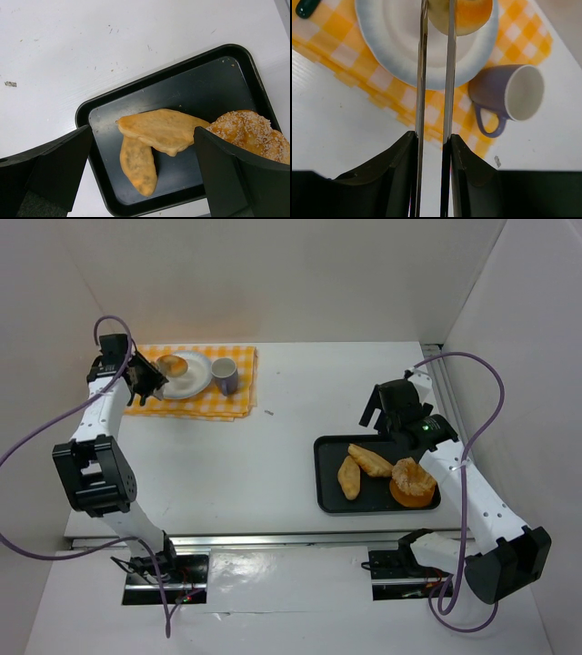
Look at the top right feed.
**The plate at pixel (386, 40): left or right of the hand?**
Left.

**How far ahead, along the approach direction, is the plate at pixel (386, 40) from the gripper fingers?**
Roughly 15.0 centimeters.

